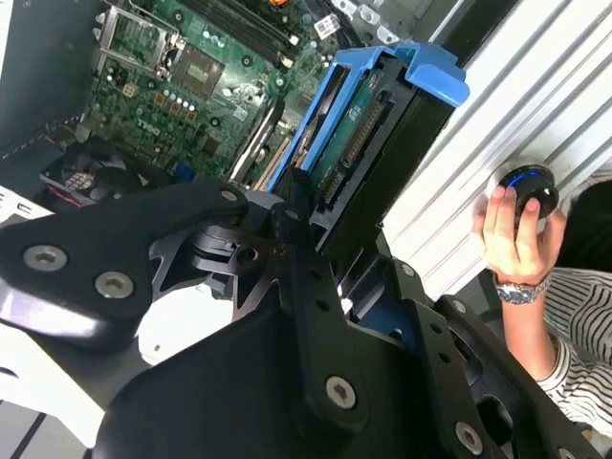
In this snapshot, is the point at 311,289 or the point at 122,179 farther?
the point at 122,179

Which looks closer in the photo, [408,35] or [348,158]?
[348,158]

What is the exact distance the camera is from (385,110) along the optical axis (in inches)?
4.58

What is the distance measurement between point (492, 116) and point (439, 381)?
0.423 metres

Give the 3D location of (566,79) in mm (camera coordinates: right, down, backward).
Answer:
(280, -158, -399)

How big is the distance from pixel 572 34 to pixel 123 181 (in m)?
0.465

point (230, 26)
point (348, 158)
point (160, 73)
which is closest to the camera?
point (348, 158)

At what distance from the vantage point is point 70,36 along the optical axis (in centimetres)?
31.7

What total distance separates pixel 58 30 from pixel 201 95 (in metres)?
0.136

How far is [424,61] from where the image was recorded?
0.338 feet

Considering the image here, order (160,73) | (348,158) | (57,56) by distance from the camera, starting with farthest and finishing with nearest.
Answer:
(160,73)
(57,56)
(348,158)

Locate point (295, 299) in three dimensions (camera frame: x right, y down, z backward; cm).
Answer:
(-0.2, 1.5, -7.9)

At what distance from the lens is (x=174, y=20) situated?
0.364m

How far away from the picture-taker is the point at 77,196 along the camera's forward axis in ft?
1.020

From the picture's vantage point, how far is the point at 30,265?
6.2 cm

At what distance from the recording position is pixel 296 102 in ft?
1.322

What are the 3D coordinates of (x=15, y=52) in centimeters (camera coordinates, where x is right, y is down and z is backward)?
(-20.2, -12.3, -26.3)

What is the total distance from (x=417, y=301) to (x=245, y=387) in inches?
2.52

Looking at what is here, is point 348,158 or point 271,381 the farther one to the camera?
point 348,158

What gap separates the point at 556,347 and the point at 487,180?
1.124 feet

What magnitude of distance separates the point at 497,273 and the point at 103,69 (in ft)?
1.737

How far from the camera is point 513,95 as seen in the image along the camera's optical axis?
0.410 metres

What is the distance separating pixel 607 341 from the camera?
599 mm
